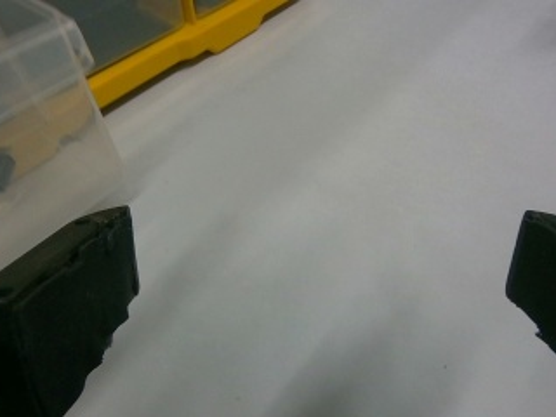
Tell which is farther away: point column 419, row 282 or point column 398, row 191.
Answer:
point column 398, row 191
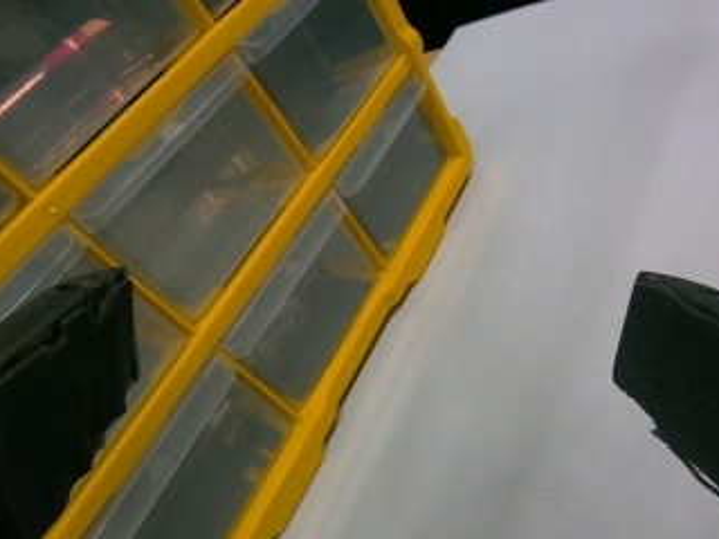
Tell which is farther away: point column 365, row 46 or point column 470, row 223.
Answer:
point column 470, row 223
